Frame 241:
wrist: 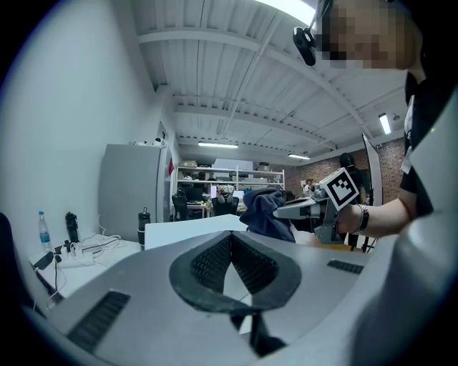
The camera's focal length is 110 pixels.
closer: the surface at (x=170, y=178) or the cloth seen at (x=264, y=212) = The cloth seen at (x=264, y=212)
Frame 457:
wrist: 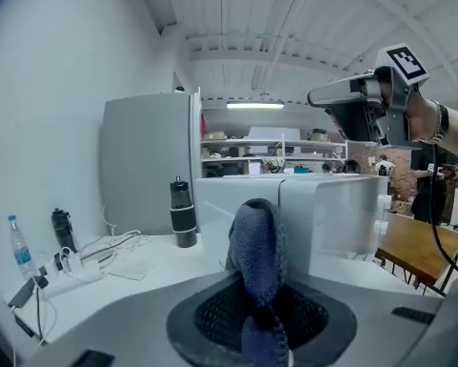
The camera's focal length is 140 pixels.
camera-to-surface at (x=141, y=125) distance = 71 cm
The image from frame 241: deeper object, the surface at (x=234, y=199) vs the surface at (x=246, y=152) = The surface at (x=246, y=152)
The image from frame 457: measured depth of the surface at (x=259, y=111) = 363 cm
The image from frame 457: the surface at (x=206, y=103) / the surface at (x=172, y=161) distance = 320 cm
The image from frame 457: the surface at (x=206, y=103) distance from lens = 335 cm
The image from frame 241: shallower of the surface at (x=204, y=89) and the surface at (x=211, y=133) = The surface at (x=204, y=89)
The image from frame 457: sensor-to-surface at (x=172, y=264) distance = 43 cm
